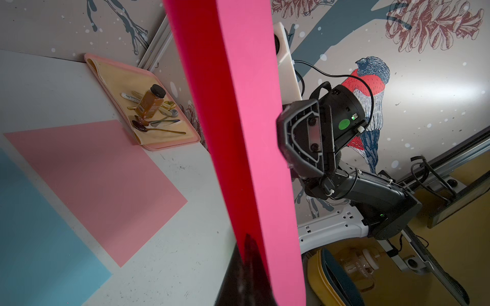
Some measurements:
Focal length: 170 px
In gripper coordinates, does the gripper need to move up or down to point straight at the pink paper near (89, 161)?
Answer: Down.
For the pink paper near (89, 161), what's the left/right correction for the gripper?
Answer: 33.2 centimeters to the left.
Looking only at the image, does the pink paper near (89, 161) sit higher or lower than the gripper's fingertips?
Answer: Higher.
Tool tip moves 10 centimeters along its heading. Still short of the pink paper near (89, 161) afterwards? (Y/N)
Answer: Y.
